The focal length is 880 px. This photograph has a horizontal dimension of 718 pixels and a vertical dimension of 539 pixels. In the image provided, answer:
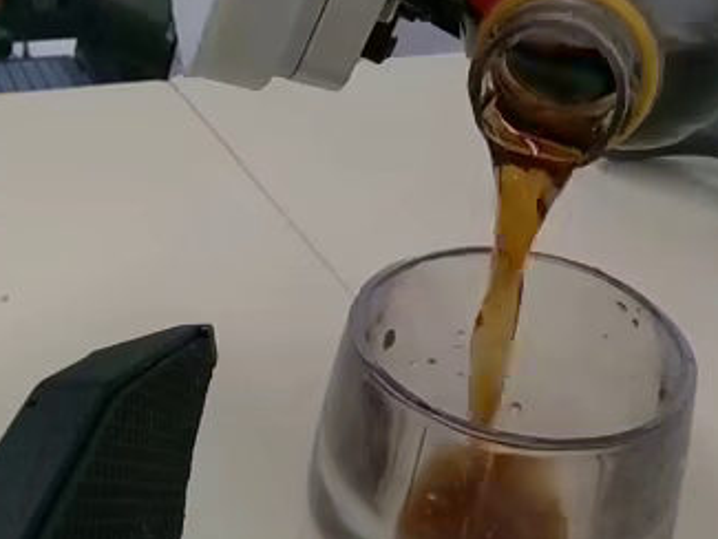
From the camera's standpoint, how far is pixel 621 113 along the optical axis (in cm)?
13.1

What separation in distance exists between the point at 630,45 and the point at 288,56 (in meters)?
0.059

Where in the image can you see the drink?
(498, 294)

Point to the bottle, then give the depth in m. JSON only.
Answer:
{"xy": [619, 5], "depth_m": 0.128}

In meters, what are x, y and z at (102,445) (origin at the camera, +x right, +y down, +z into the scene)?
(-0.021, 0.015, 0.073)

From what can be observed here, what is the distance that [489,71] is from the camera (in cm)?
12.9

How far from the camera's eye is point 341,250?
1.659 feet

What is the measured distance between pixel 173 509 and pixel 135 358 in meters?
0.017

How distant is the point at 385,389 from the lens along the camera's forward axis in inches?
5.92

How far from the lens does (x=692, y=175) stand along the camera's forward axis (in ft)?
2.111

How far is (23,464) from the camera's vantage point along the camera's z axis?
2.72 inches

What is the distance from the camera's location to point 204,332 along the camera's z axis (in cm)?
10.2

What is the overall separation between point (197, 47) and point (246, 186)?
418 millimetres

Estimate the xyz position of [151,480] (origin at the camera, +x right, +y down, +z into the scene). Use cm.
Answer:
(-1.9, 2.0, 8.4)

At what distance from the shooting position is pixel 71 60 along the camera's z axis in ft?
3.191
